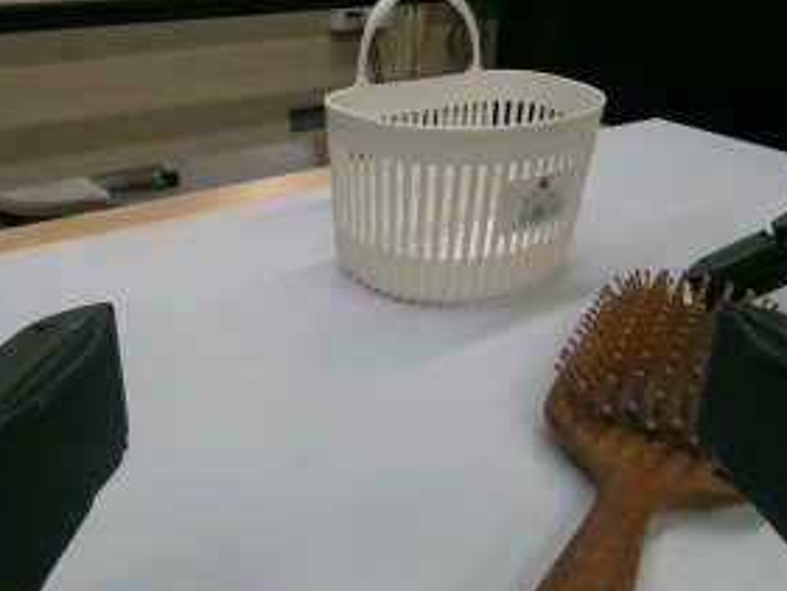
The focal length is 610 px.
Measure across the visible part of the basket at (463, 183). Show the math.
True size: about 14.1 cm
Edges: (329, 119), (585, 181)
Size in pixels = sqrt((585 - 329)^2 + (181 - 119)^2) = 263 px
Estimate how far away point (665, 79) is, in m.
1.119
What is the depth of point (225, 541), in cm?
20.6
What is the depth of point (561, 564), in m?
0.182
